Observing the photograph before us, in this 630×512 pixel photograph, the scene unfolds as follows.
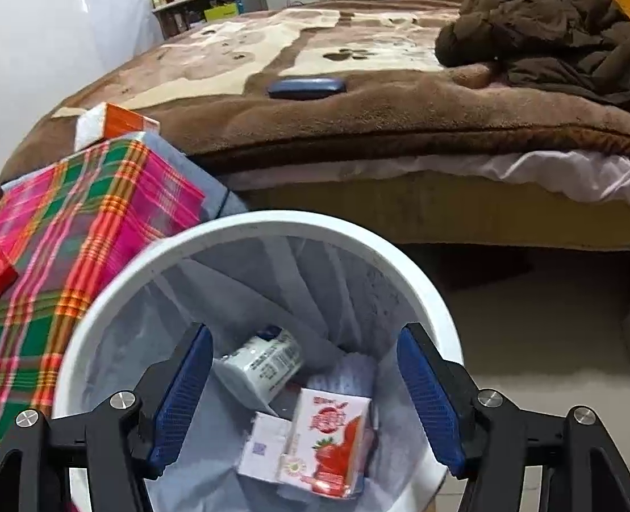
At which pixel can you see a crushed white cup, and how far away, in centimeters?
(261, 363), 25.8 centimeters

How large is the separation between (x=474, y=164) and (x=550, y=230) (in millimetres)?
192

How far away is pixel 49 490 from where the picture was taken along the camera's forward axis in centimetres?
4.7

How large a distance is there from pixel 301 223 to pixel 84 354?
176 millimetres

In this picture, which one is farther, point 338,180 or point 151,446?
point 338,180

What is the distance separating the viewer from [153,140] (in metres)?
0.447

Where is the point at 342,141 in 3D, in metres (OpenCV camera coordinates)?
(0.040, -0.160, 0.472)

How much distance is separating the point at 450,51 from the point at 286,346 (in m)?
0.639

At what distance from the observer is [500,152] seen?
0.434m

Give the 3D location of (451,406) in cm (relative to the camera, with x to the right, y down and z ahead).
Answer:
(3.3, 3.7, 7.5)

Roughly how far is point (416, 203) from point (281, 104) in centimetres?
26.2

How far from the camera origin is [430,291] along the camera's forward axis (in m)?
0.183

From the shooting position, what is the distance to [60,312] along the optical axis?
0.217 m

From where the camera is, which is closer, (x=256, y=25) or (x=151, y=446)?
(x=151, y=446)

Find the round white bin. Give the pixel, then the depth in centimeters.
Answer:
(429, 315), 17.3 centimeters

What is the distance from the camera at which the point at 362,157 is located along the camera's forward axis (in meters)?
0.482

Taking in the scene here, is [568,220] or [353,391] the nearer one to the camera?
[353,391]

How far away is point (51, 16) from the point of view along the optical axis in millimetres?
1097

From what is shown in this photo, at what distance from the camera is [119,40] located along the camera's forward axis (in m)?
1.636

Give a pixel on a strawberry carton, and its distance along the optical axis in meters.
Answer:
[329, 442], 0.206 meters
